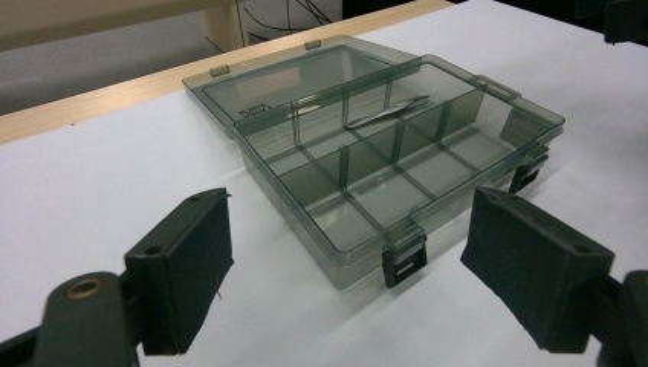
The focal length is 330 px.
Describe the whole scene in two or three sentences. An open, grey-tinted see-through plastic box with dividers and black latches rests on a white surface, and a slim metallic tool lies inside it. Two dark gripper fingers reach in from the lower left and right. Behind the box are a strip of light wood and some dark cables.
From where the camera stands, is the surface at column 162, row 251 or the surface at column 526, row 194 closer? The surface at column 162, row 251 is closest.
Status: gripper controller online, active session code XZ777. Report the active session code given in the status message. The active session code is XZ777.
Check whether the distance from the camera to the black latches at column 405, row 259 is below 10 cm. No.
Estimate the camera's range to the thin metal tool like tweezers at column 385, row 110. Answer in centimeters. About 30.8 cm.
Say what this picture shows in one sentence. An open, smoky clear plastic organiser box with a thin metal tool inside sits on a white surface, with two dark gripper fingers in the foreground.
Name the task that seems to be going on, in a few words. Possibly handling an open organiser box.
